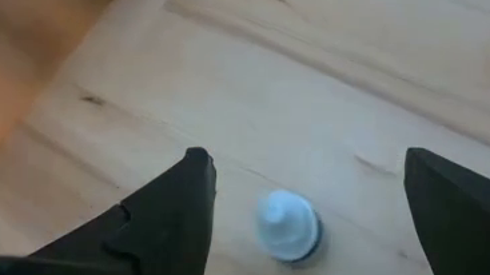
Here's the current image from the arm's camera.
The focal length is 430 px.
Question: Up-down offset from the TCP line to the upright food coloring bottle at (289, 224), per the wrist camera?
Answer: Move 1.4 centimeters down.

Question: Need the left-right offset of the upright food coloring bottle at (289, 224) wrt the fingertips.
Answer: 0.6 centimeters left, roughly.

